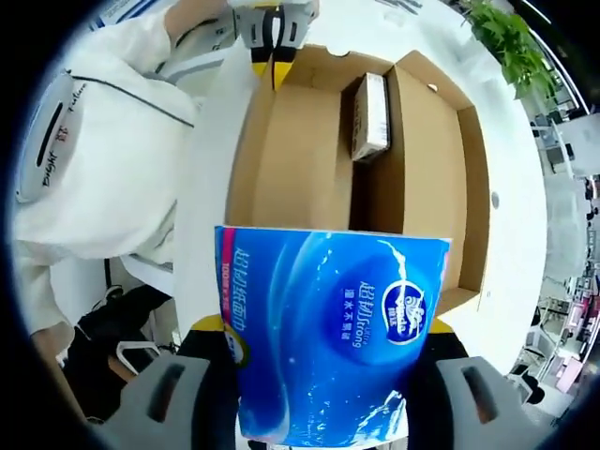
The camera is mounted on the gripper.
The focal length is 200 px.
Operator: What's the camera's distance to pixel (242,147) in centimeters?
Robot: 15.7
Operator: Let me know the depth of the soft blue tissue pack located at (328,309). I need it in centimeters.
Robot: 6.0
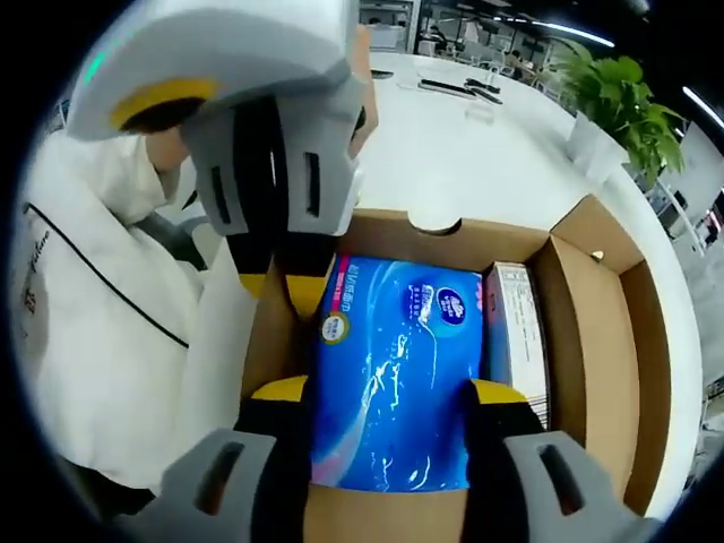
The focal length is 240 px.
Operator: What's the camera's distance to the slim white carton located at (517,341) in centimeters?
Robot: 11.2
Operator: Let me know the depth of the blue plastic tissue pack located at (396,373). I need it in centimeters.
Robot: 11.0
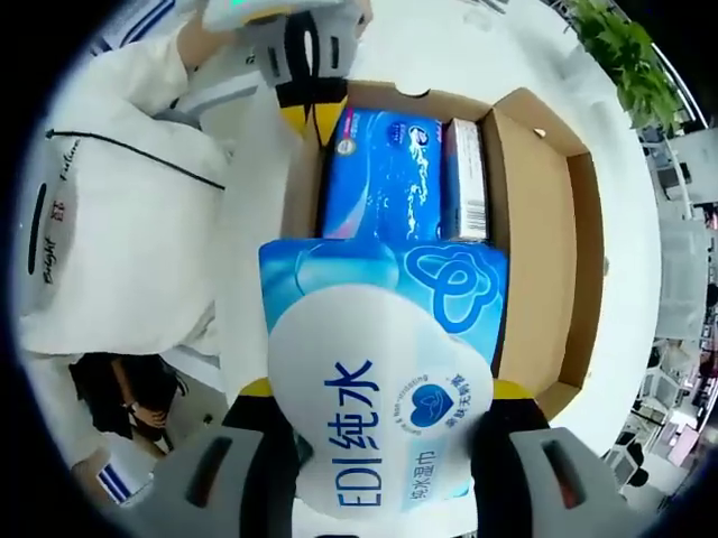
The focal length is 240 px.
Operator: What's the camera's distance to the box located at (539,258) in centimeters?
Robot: 17.9
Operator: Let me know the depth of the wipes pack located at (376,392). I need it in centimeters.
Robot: 6.1
